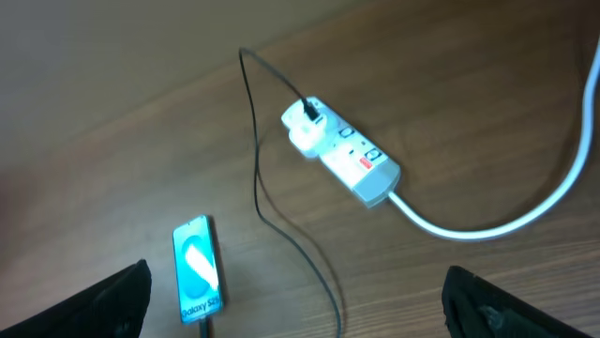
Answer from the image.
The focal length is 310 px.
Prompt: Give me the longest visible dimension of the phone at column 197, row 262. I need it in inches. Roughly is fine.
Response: Probably 6 inches.

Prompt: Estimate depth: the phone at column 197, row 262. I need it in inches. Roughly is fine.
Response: 18 inches, roughly.

